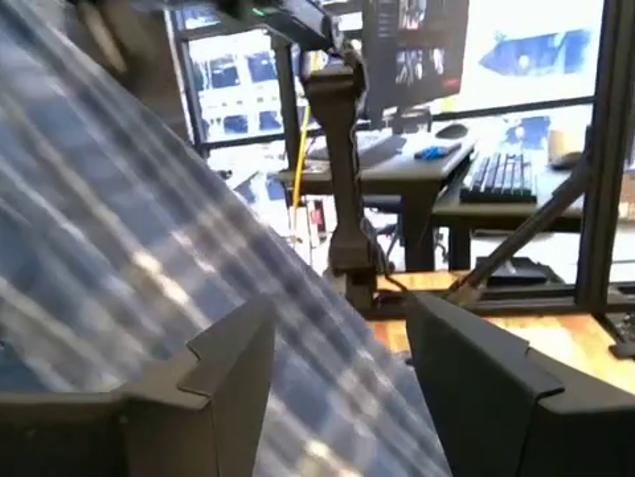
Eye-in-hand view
the surface at (513, 292) depth (from camera) (inches): 31.3
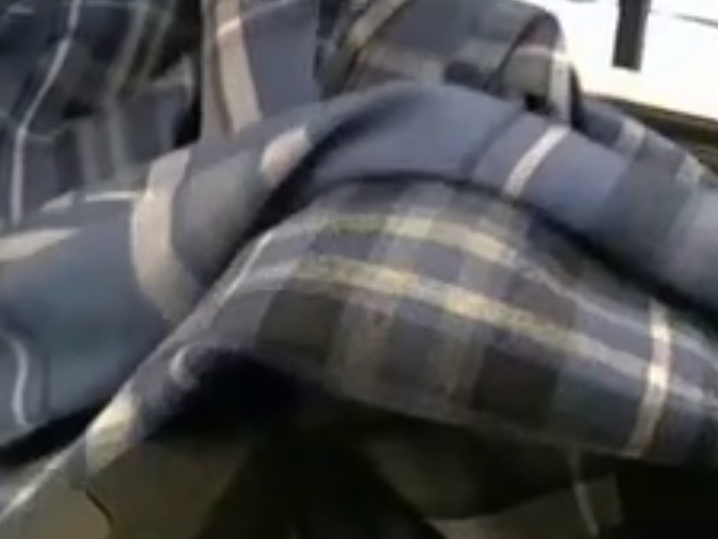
the surface at (276, 352) depth (from camera) (inches): 3.2
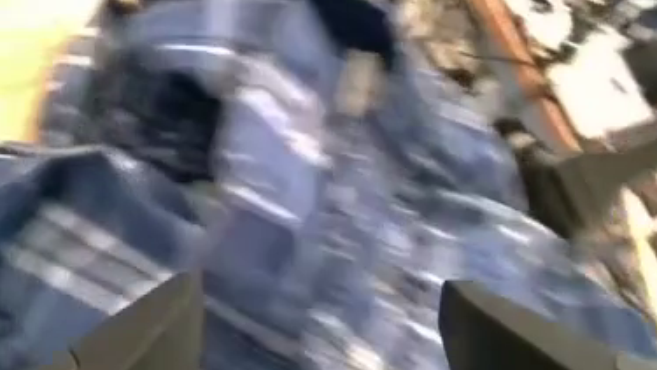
the surface at (153, 202) depth (from camera) (inches): 6.0
